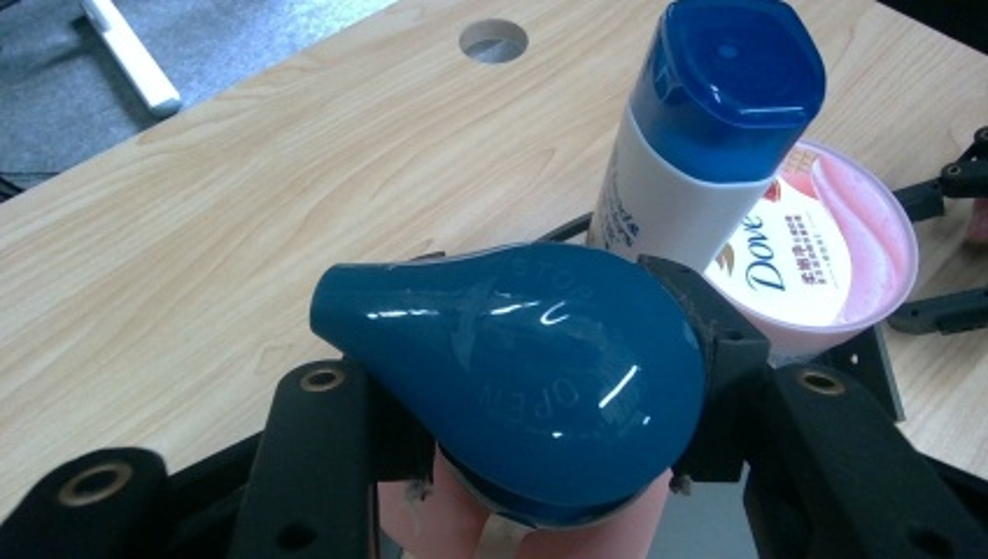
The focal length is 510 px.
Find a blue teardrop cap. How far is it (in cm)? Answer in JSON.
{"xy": [525, 341], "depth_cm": 7.0}
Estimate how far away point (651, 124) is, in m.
0.123
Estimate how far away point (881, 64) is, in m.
0.351
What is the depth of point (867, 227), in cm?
20.1
